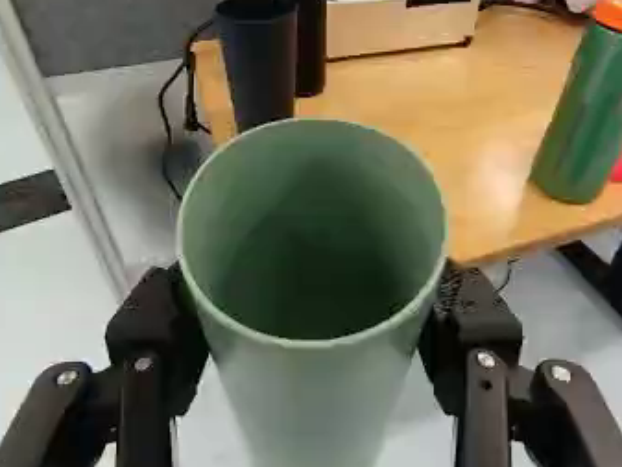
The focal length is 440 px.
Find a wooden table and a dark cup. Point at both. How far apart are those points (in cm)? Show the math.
Wooden table: pixel (493, 104), depth ~ 64.5 cm
Dark cup: pixel (257, 58), depth ~ 46.0 cm
Difference across the image ~ 32.2 cm
Depth difference = 64.5 - 46.0 = 18.5 cm
Distance = sqrt(difference across the image**2 + depth difference**2) = sqrt(32.2**2 + 18.5**2) = 37.1 cm
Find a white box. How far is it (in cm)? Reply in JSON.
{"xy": [401, 23], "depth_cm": 74.1}
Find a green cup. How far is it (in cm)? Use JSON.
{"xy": [312, 418], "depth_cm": 12.7}
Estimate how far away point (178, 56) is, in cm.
86.7
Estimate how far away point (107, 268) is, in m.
1.074
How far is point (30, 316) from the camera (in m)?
1.151
